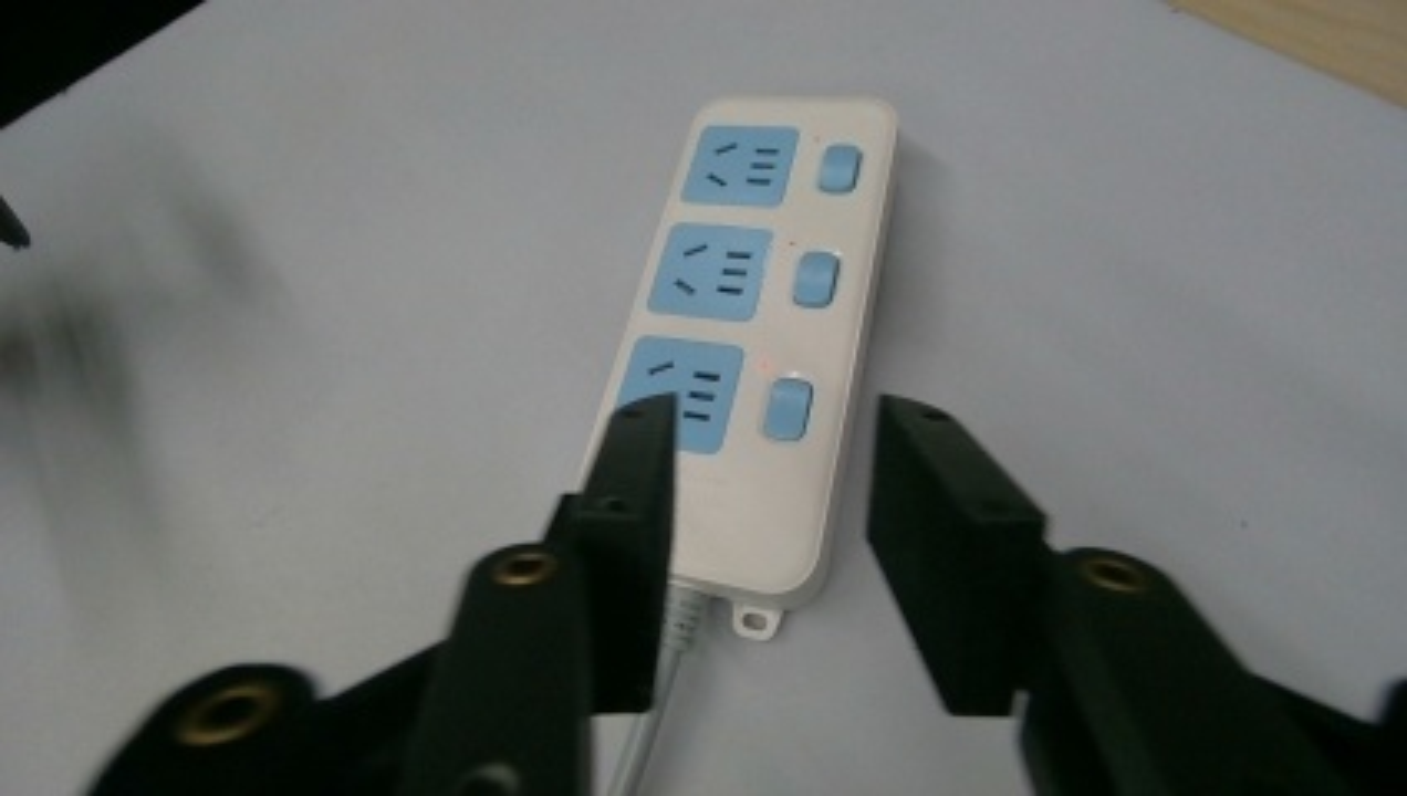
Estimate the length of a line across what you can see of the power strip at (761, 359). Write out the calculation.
Physical size ≈ 6.9 cm
Endpoints: (627, 337), (856, 376)
Size in the image = sqrt((856 - 627)^2 + (376 - 337)^2) = 232 px
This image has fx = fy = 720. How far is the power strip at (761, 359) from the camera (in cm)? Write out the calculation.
Distance from the camera = focal length * physical size / size in the image = 720 * 6.9 / 232 = 21.4 cm
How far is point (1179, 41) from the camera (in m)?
0.26
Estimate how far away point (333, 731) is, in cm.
6.0
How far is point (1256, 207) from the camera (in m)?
0.22
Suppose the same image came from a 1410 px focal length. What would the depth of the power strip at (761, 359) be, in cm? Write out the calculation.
Distance from the camera = focal length * physical size / size in the image = 1410 * 6.9 / 232 = 41.9 cm
